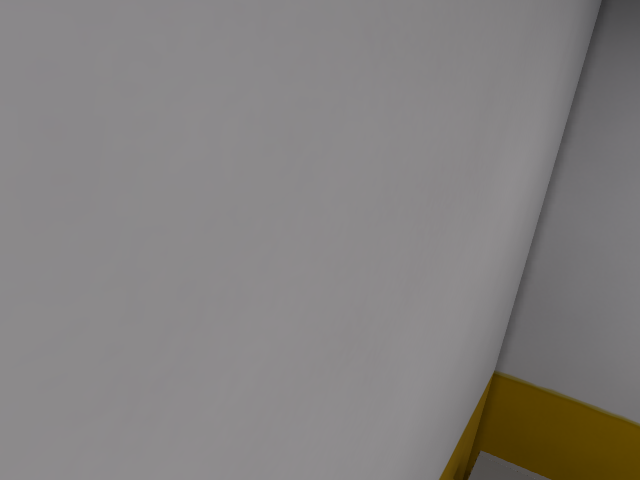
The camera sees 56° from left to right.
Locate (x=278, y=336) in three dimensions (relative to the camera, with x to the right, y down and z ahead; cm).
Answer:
(-2.8, 6.5, 40.6)

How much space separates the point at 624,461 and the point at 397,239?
2.08 metres

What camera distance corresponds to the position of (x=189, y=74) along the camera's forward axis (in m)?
0.25

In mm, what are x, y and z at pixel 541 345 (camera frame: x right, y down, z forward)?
(836, 398, 2273)

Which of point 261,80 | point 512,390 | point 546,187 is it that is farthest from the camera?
point 512,390

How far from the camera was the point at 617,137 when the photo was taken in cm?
205.1

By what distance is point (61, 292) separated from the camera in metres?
0.22

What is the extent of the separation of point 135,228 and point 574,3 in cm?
139.4

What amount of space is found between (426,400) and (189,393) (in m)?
0.80

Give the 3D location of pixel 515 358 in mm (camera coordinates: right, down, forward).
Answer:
(755, 457, 2324)

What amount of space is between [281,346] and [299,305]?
3.1 centimetres

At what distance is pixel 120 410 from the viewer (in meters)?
0.27

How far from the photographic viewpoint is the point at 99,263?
234 mm

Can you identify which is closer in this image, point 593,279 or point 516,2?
point 516,2

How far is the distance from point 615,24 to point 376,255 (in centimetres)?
186.9

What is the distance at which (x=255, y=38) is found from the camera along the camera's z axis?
285 millimetres

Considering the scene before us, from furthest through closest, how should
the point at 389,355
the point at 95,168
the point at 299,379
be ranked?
the point at 389,355, the point at 299,379, the point at 95,168

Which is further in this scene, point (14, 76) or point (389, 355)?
point (389, 355)

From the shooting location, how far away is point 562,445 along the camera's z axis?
2299 millimetres

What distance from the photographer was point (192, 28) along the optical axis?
0.24 m

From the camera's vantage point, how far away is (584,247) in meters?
2.15

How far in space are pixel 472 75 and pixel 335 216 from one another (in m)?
0.35

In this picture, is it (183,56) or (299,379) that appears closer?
(183,56)
